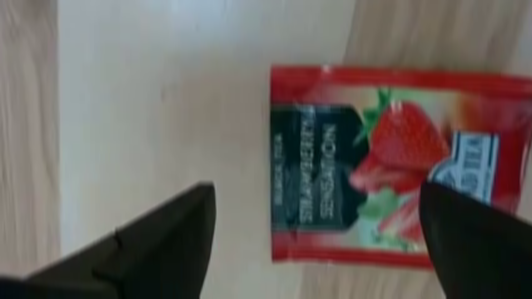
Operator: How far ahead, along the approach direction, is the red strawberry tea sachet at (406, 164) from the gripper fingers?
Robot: 17mm
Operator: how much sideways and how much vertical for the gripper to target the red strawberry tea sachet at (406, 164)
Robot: right: 28mm / up: 4mm
